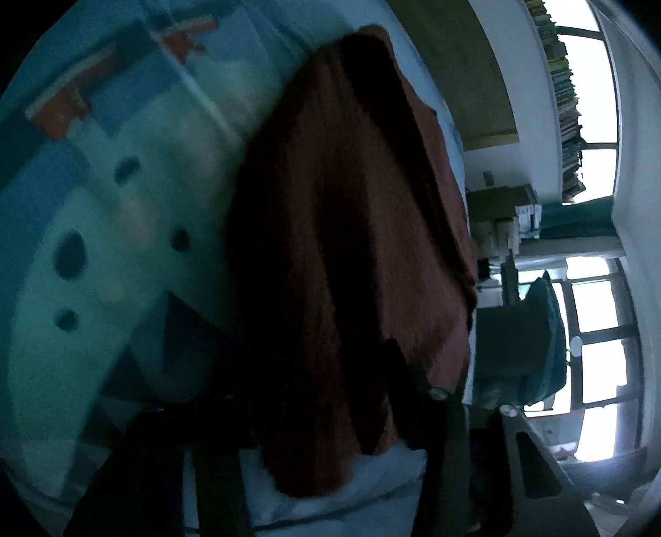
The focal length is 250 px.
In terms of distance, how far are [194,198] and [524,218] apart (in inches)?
93.58

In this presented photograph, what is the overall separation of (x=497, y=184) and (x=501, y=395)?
1.76m

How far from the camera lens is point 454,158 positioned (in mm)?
1188

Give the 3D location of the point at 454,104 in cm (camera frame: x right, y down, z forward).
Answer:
(85.6, -122.1, 131.2)

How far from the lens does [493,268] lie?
193.4 centimetres

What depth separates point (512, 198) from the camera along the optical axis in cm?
167.8

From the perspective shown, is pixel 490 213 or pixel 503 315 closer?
pixel 503 315

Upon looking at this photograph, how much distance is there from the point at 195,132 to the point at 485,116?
2.00 m

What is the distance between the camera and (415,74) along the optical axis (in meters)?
0.77

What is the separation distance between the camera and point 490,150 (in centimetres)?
155.3

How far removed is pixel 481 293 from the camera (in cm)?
204.0

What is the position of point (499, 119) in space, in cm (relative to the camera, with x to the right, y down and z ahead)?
(121.8, -116.0, 126.1)

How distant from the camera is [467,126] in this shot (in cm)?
142.0

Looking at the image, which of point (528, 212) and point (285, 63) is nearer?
point (285, 63)

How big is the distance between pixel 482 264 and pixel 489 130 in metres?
1.11

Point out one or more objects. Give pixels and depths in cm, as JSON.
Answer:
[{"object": "cloth", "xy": [342, 247], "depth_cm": 14.1}]

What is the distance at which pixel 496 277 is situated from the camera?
2.01 meters
